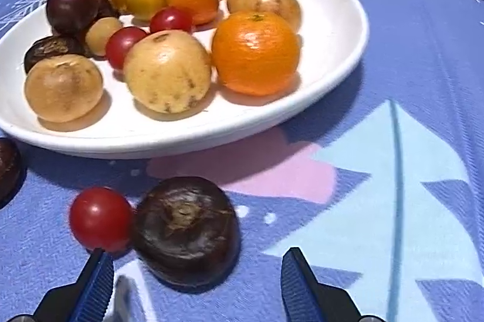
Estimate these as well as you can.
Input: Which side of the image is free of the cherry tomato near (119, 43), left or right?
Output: right
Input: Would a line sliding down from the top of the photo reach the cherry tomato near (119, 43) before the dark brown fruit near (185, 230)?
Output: yes
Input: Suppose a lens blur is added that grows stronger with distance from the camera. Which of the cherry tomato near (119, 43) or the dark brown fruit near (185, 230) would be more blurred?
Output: the cherry tomato
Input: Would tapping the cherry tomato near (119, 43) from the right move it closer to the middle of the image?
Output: no
